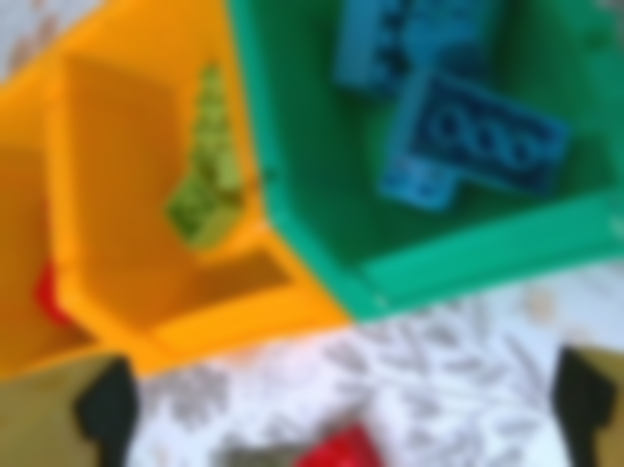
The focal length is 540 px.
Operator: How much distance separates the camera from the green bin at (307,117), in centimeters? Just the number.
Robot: 22.1
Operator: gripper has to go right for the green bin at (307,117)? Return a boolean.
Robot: false
